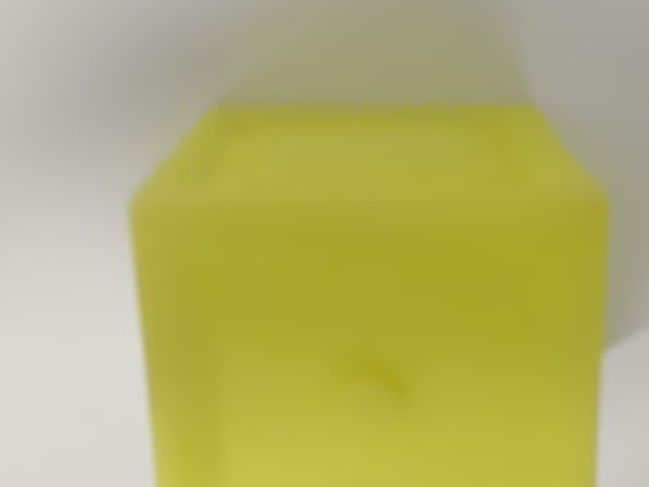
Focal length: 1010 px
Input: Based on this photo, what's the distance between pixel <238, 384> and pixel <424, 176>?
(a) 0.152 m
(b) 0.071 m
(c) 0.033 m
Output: (c)
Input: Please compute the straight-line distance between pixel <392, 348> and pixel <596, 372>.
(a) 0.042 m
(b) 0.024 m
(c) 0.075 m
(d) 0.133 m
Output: (b)
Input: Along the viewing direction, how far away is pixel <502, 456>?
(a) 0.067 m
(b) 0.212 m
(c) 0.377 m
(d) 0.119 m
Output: (d)
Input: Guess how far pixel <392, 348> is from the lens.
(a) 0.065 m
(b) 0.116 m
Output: (b)
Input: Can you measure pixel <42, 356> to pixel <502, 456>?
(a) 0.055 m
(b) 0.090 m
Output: (b)
